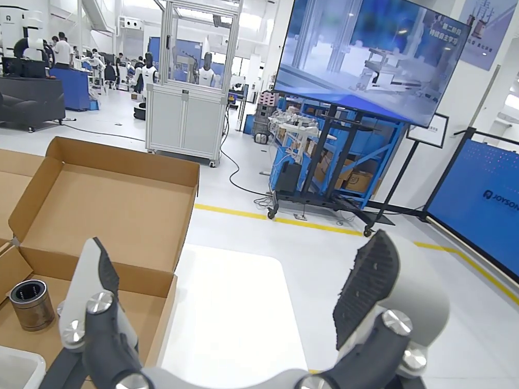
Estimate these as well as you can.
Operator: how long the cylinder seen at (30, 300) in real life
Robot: Looks like 86 mm.
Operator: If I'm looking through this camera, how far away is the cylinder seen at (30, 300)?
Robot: Somewhere near 374 mm.
